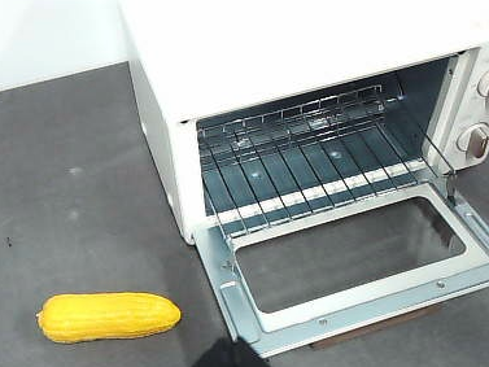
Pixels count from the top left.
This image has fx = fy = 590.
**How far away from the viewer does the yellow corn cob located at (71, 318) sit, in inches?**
It's roughly 22.2 in from the lens.

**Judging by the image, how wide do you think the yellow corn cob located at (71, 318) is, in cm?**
My estimate is 4.3 cm.

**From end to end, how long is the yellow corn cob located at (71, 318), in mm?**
My estimate is 137 mm.

